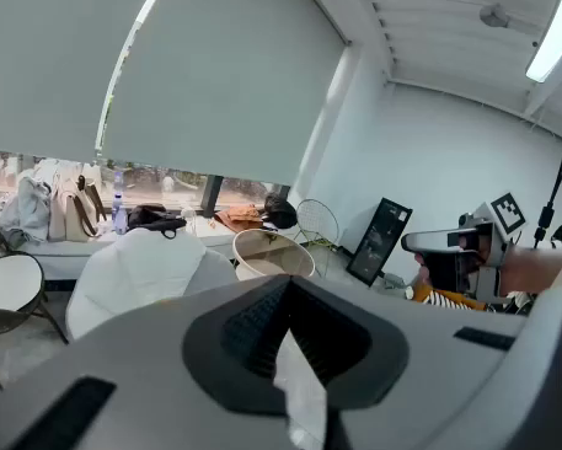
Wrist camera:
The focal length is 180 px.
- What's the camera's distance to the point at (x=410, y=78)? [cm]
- 170.4 cm.
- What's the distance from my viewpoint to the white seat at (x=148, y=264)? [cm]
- 81.9 cm.
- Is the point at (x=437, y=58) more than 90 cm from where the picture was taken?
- Yes.
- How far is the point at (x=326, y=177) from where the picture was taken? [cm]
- 205.1 cm.
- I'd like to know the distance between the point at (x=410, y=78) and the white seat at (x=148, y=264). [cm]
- 342.3 cm.
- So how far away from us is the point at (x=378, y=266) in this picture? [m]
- 2.122 m.
